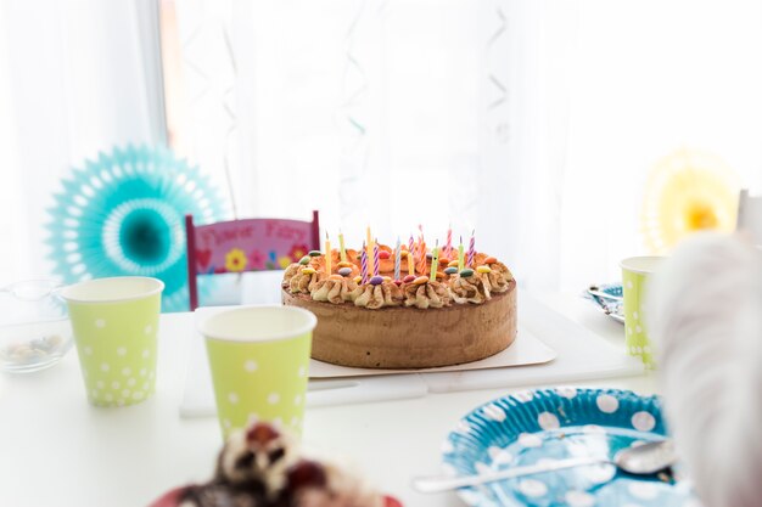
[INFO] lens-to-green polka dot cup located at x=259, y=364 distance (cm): 84
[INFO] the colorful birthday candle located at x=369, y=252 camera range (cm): 120
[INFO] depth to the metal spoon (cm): 84
